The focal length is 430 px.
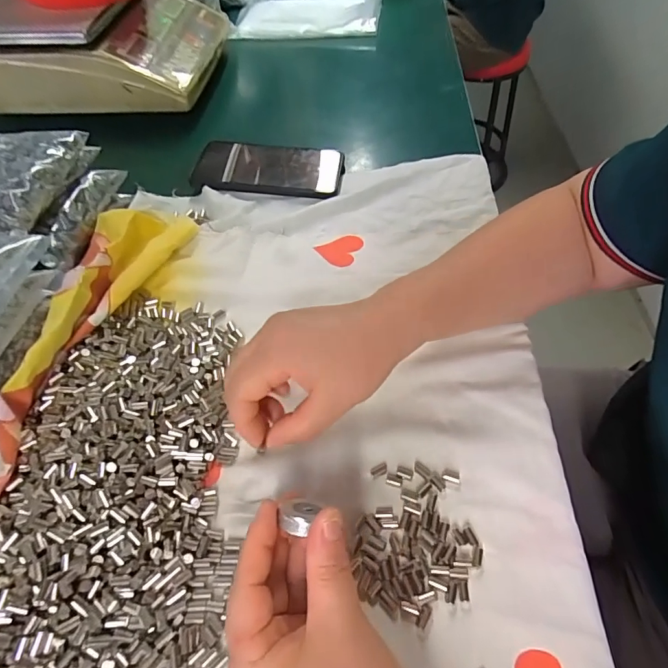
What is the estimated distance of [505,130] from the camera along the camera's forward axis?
1597mm

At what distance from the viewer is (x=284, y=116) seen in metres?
0.614

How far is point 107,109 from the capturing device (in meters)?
0.573

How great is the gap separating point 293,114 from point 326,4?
1.057 ft

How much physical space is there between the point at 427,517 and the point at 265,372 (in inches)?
5.40

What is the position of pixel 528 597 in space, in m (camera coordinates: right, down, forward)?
(0.111, 0.149, 0.243)

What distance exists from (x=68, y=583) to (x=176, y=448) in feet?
0.288

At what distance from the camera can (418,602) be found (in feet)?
0.814

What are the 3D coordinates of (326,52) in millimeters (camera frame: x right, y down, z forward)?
(-11, -452, 685)

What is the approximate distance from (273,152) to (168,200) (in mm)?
130

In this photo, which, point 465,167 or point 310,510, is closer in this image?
point 310,510

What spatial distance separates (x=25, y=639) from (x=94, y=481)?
0.263 ft

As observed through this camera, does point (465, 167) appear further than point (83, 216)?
Yes

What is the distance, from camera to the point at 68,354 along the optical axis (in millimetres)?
351

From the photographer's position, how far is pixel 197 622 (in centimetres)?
25.4

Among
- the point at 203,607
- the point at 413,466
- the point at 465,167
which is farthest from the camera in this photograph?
the point at 465,167

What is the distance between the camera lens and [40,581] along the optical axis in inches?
9.94

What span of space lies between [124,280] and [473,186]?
1.178 feet

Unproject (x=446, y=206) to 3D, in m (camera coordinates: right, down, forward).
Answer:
(0.120, -0.135, 0.445)

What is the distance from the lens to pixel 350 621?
7.66 inches

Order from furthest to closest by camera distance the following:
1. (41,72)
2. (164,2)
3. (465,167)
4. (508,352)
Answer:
(164,2) > (41,72) > (465,167) > (508,352)

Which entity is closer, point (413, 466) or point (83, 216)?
point (413, 466)

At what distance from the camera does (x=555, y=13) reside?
1.281 metres
